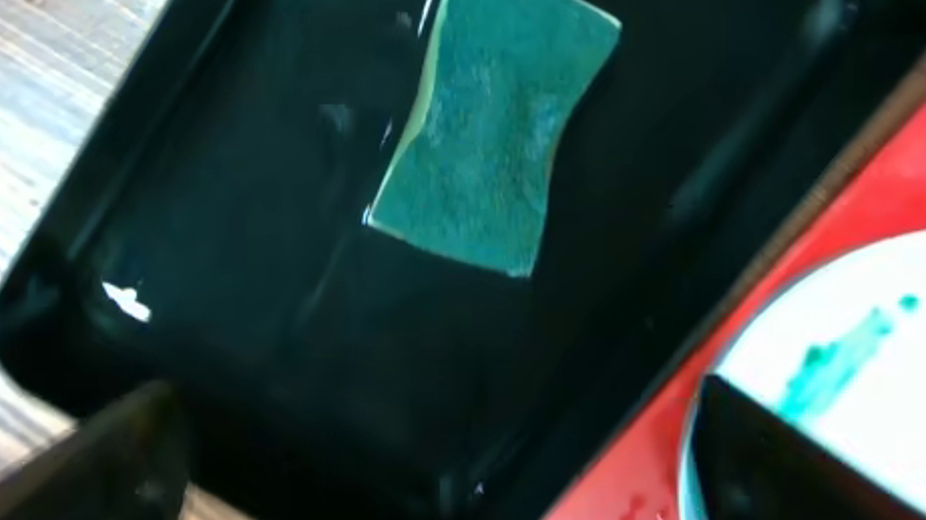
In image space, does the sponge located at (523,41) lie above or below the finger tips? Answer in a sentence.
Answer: The sponge located at (523,41) appears above the finger tips in the photo.
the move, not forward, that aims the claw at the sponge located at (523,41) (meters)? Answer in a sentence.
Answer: Correction is 0.025 metres to the right and 0.024 metres up.
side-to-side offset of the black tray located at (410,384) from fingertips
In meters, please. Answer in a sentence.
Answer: My estimate is 0.011 metres to the left.
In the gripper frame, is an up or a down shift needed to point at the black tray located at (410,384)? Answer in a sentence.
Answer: To aim directly at the black tray located at (410,384), the end effector must shift, in its own frame, down.
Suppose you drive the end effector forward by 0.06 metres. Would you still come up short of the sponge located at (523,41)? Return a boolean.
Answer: true
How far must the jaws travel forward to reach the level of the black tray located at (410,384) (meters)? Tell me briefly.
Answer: Around 0.117 metres to go.
